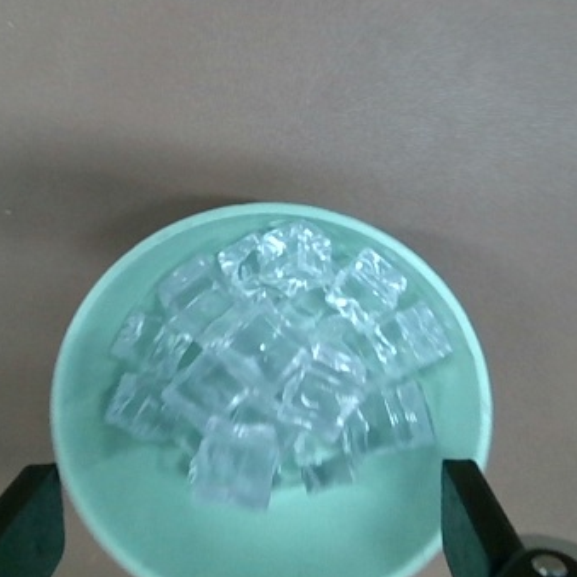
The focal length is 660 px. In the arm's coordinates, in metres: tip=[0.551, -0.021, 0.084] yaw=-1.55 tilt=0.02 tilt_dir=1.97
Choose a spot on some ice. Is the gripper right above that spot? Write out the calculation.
Ice: at (276, 365)
Spot straight below the gripper: (264, 392)
Error right in the picture ≈ 0.004 m
Error up in the picture ≈ 0.009 m
Picture right, in the arm's axes = (cos(yaw), sin(yaw)) = (cos(-1.55), sin(-1.55)) = (0.021, -1.000)
Picture up, in the arm's axes = (-sin(yaw), cos(yaw)) = (1.000, 0.021)
Move = error right * picture right + error up * picture up = 0.004 * (0.021, -1.000) + 0.009 * (1.000, 0.021) = (0.009, -0.004) m
New position = tip + move = (0.551, -0.021) + (0.009, -0.004) = (0.560, -0.025) m
Distance to move = sqrt(0.009^2 + (-0.004)^2) = 0.010 m
Lined up (within 0.02 m)? 0.010 < 0.02, so yes
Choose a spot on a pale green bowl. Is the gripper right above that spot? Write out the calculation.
Pale green bowl: at (137, 506)
Spot straight below the gripper: (264, 392)
Error right in the picture ≈ -0.043 m
Error up in the picture ≈ -0.036 m
Picture right, in the arm's axes = (cos(yaw), sin(yaw)) = (cos(-1.55), sin(-1.55)) = (0.021, -1.000)
Picture up, in the arm's axes = (-sin(yaw), cos(yaw)) = (1.000, 0.021)
Move = error right * picture right + error up * picture up = -0.043 * (0.021, -1.000) + (-0.036) * (1.000, 0.021) = (-0.037, 0.042) m
New position = tip + move = (0.551, -0.021) + (-0.037, 0.042) = (0.514, 0.021) m
Distance to move = sqrt((-0.037)^2 + 0.042^2) = 0.056 m
Lined up (within 0.02 m)? 0.056 >= 0.02, so no
